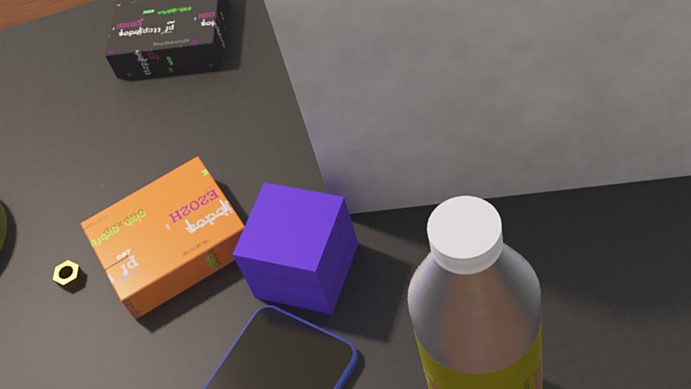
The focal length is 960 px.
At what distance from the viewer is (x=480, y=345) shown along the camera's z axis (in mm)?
418

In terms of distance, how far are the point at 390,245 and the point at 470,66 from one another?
5.70 inches

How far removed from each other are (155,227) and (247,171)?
0.267 feet

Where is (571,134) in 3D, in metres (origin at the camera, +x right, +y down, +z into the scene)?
(0.135, -0.036, 0.574)

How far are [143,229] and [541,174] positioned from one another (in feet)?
0.848

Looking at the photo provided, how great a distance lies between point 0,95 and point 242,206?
24.4cm

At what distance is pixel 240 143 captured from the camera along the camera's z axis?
690 mm

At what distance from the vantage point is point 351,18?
492mm

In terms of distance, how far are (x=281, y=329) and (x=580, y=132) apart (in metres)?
0.216

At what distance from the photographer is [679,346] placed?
0.547 metres

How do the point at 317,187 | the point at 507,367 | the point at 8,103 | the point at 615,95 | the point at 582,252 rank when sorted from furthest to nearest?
the point at 8,103
the point at 317,187
the point at 582,252
the point at 615,95
the point at 507,367

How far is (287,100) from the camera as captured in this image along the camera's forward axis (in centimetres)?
70.5

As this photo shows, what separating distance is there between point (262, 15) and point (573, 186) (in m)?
0.290

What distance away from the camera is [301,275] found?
565 mm

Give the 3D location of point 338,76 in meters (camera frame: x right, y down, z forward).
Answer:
(-0.004, -0.065, 0.528)

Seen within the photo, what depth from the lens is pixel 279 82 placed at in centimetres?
71.7

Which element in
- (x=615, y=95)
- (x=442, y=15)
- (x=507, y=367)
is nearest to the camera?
(x=507, y=367)

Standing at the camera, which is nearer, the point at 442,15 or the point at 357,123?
the point at 442,15

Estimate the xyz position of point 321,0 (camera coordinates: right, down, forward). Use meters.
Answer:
(-0.012, -0.097, 0.482)

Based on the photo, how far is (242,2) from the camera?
774mm

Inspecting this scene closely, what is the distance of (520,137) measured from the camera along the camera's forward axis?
0.575 metres

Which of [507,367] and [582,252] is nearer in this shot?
[507,367]

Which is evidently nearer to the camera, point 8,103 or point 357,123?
point 357,123
